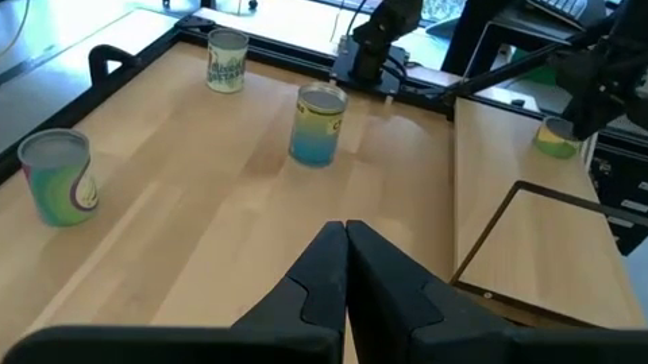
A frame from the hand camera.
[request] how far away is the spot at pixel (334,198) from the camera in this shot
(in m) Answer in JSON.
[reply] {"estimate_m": 0.581}
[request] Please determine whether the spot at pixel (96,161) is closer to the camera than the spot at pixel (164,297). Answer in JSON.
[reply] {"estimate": false}
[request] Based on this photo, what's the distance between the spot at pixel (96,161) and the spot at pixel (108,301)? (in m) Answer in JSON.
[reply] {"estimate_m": 0.211}
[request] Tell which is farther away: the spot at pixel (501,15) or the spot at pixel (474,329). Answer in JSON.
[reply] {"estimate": "spot at pixel (501,15)"}
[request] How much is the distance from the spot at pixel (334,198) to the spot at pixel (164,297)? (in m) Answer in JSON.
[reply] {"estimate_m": 0.248}
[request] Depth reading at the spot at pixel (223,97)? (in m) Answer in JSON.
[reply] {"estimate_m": 0.705}
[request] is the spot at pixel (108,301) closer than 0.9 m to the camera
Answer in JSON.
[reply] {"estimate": true}
